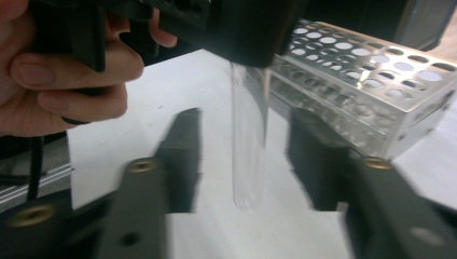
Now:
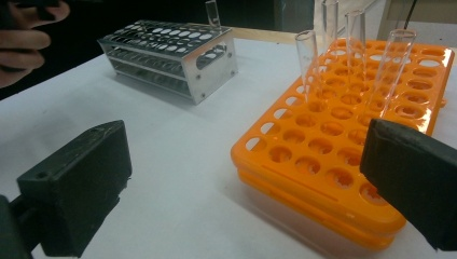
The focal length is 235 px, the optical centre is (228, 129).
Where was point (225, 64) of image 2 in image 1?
[434, 118]
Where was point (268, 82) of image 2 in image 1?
out of view
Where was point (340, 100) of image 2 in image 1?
out of view
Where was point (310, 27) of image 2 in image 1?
[434, 44]
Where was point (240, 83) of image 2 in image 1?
[447, 152]
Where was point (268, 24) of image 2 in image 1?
[387, 32]
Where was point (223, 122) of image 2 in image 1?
hidden
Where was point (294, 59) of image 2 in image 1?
out of view
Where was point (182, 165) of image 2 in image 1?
out of view
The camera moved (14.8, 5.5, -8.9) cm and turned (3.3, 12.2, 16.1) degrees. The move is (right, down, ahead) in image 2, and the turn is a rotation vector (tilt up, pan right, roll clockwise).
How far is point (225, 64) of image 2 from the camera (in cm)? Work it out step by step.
In image 1: (434, 118)
Lens distortion: small
With the camera's turn undone = (434, 118) rotated by (-3.3, -12.2, -16.1) degrees = (351, 90)
Parallax in x = 351 - 225 = 126 px
Pixels from centre = 351 - 228 = 123 px
Depth = (focal length * move right - pixels from centre * move ahead) / parallax = (235 * 14.8 - 123 * (-8.9)) / 126 = (3478 - (-1094.7)) / 126 = 4572.7 / 126 = 36.3 cm
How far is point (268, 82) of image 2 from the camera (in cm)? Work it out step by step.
In image 1: out of view, so can't triangulate
Depth ≈ 35.3 cm
